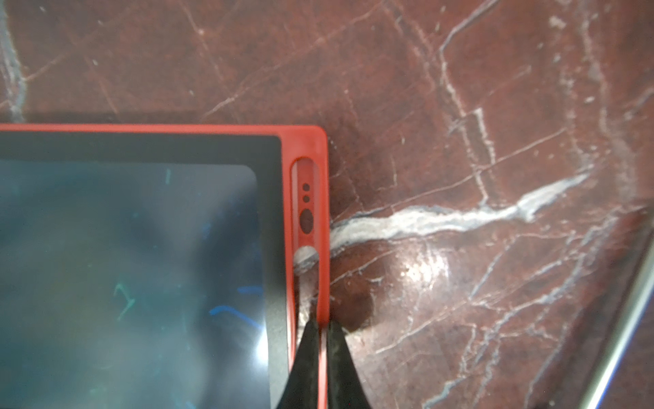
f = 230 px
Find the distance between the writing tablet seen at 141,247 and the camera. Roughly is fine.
Around 0.09 m.
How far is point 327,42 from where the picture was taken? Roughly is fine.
Around 0.07 m.
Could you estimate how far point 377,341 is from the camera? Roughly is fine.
Around 0.10 m.
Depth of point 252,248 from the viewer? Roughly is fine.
Around 0.09 m.
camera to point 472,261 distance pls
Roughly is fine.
Around 0.09 m.
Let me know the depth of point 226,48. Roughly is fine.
Around 0.07 m.
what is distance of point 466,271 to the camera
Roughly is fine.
Around 0.09 m.
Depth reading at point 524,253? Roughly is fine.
Around 0.08 m.
